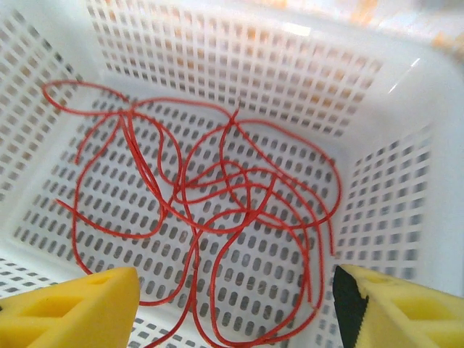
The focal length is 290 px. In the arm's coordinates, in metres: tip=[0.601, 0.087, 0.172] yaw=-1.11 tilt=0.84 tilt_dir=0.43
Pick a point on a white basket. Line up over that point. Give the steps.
White basket: at (391, 94)
Going straight down, the gripper lands at: (229, 287)
Error right in the image ≈ 0.119 m
Error up in the image ≈ 0.128 m
Image right, in the arm's axes = (cos(yaw), sin(yaw)) = (cos(-1.11), sin(-1.11)) = (0.445, -0.896)
Image up, in the arm's axes = (-sin(yaw), cos(yaw)) = (0.896, 0.445)
Move = error right × image right + error up × image up = 0.119 × (0.445, -0.896) + 0.128 × (0.896, 0.445) = (0.168, -0.050) m
New position = tip + move = (0.601, 0.087) + (0.168, -0.050) = (0.769, 0.037) m
Distance to move = √(0.168² + (-0.050)²) = 0.175 m
Lined up to begin with (within 0.02 m)? 0.175 ≥ 0.02, so no
